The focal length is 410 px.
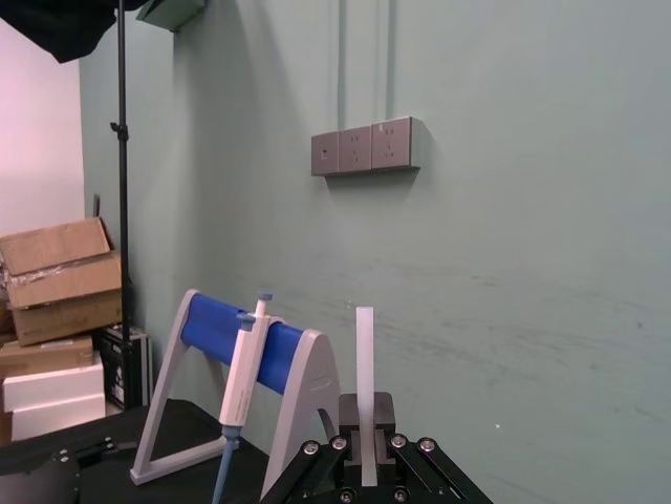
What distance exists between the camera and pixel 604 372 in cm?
56.3

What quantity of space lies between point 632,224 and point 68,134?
2593 mm

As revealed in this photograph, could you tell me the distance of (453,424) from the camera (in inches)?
28.64

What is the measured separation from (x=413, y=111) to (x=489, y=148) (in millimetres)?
168

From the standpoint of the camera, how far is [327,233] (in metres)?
0.924

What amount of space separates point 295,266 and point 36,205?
6.248 feet

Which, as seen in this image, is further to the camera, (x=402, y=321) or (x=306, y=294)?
(x=306, y=294)

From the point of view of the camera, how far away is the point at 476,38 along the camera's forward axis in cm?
66.7

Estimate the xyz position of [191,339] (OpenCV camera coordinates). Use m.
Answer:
(-0.209, 0.114, 0.581)

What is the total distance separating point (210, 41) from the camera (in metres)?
1.240

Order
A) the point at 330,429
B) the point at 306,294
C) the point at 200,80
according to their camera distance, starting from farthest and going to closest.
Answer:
the point at 200,80
the point at 306,294
the point at 330,429

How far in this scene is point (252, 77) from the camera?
1096 millimetres

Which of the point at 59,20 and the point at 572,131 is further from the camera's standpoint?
the point at 59,20

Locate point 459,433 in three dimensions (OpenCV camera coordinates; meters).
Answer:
(0.210, 0.306, 0.720)

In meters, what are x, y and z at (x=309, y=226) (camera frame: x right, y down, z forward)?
(-0.070, -0.076, 0.965)

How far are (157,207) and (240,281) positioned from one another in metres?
0.614

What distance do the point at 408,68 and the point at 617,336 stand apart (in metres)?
0.558

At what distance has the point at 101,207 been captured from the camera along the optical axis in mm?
2091

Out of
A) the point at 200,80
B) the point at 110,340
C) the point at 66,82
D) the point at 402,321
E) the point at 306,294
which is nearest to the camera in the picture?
the point at 402,321

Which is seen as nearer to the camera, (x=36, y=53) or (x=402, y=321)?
(x=402, y=321)

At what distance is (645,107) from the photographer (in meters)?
0.520

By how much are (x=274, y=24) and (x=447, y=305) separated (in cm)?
80.8

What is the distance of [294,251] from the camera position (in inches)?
39.72
